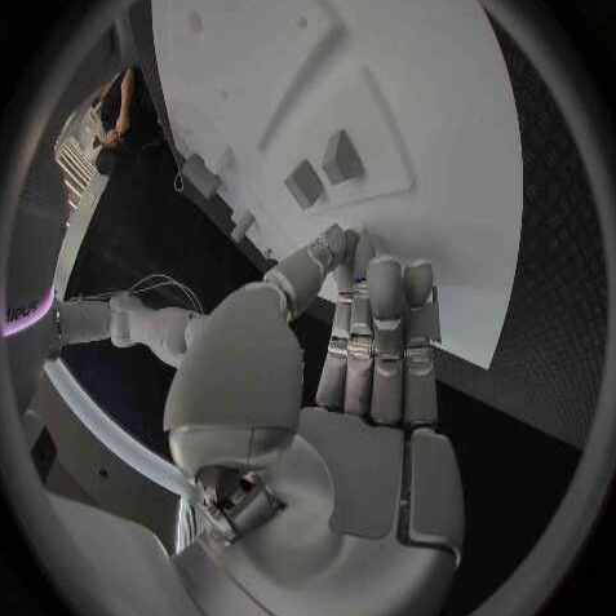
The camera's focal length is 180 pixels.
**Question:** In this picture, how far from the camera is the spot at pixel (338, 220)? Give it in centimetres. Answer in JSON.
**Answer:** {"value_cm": 14.1}

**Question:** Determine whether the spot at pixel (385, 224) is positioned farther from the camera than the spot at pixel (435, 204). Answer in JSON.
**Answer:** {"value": true}

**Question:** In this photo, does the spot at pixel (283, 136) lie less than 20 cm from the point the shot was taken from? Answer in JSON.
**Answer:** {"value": true}

